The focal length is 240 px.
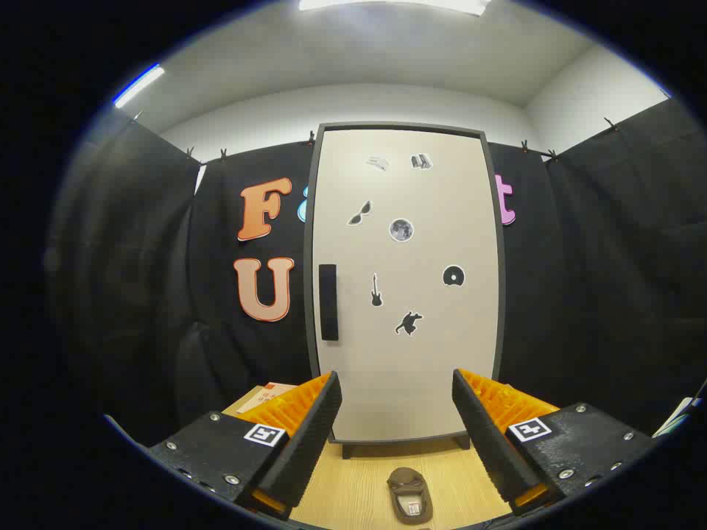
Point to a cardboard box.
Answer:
(266,394)

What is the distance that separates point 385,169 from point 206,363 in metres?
1.272

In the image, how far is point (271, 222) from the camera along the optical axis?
1.059m

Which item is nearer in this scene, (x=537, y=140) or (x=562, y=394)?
(x=562, y=394)

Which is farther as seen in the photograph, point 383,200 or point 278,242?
point 278,242

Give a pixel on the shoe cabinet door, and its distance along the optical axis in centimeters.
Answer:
[430, 368], 38.7 centimeters

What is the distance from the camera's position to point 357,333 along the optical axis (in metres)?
0.402

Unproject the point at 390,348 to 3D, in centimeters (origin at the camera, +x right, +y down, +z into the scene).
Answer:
(6.2, 16.8, 39.6)

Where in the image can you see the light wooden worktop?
[349, 489]

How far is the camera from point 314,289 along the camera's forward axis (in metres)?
0.409

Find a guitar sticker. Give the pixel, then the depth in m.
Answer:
(375,293), 0.405 m

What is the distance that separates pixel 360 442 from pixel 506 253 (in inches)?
40.80

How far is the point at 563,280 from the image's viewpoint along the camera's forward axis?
0.812 m

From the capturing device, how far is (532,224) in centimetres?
92.8

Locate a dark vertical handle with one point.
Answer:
(328, 302)

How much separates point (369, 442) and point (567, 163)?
146.5 cm

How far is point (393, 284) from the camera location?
1.326ft

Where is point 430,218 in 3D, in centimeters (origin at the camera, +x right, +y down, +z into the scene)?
(13.5, -9.6, 40.7)

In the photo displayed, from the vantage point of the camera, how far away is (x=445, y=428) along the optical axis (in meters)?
0.370

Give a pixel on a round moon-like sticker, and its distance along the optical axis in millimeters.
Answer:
(401, 230), 409 millimeters

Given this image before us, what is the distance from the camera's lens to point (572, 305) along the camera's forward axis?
732mm

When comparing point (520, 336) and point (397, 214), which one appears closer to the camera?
point (397, 214)

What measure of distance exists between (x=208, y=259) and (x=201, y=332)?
1.393ft
